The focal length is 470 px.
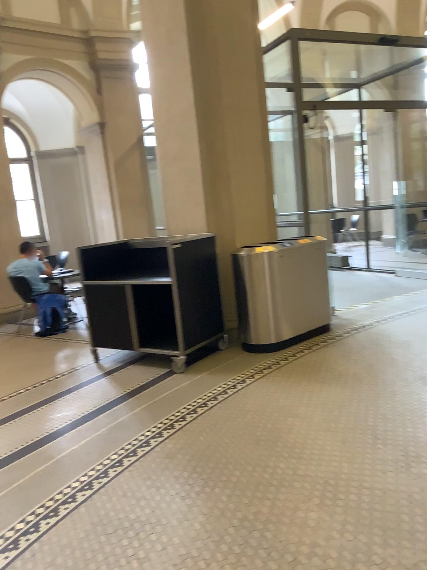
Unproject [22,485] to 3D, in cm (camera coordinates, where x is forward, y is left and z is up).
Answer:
(263, 107, -112)

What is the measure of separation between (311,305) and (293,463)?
93.9 inches

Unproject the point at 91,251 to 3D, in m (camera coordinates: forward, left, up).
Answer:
(4.79, 1.25, 0.32)

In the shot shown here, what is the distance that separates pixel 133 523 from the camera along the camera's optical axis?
222 centimetres

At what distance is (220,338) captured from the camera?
15.9ft

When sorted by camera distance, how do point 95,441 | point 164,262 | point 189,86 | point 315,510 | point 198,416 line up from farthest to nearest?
point 189,86 > point 164,262 > point 198,416 > point 95,441 > point 315,510

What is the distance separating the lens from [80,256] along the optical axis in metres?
4.82

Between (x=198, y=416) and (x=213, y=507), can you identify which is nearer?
(x=213, y=507)

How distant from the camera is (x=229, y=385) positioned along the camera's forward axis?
382cm

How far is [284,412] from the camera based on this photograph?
10.6ft

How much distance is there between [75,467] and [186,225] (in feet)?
9.15

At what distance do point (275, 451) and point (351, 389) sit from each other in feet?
3.34

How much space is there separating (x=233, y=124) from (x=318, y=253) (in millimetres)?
1597

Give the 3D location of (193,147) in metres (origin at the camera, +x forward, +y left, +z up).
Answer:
(4.79, 0.21, 1.38)

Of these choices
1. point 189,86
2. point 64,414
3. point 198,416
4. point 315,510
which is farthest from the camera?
point 189,86

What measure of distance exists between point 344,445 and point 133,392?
184 cm

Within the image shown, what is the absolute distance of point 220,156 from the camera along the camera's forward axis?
4.84 m

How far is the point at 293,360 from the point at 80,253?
2370 mm

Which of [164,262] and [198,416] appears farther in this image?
[164,262]

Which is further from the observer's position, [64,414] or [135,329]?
[135,329]

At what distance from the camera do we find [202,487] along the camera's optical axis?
2445 mm

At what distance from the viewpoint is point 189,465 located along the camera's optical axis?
2668mm

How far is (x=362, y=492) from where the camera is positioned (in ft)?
7.45
